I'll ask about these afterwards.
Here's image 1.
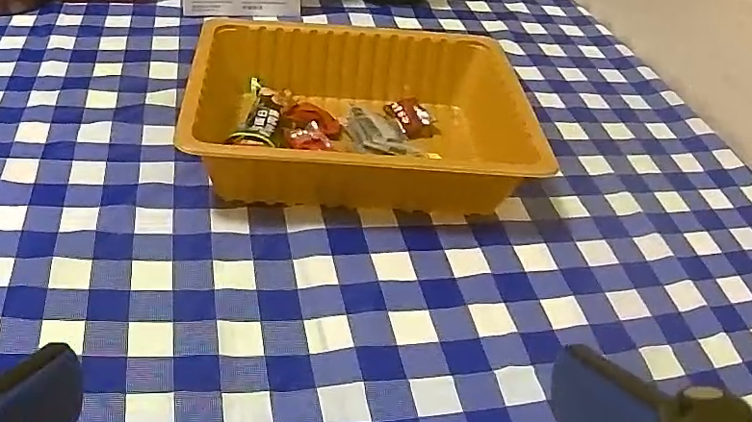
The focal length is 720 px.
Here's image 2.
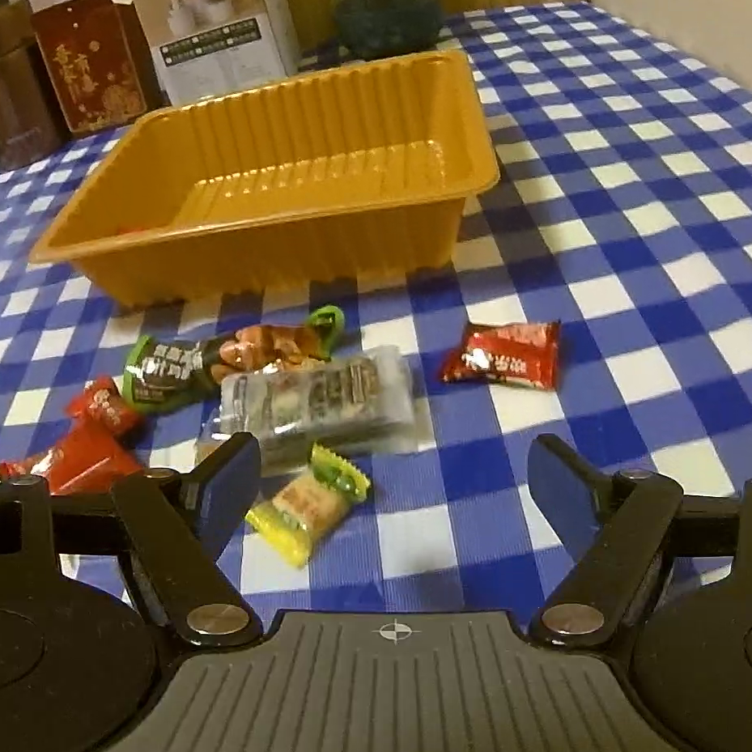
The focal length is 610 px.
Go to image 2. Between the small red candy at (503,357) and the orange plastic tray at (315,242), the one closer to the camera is the small red candy.
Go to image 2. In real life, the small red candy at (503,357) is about 47 mm long.
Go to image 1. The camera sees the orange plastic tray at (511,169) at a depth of 496 mm.
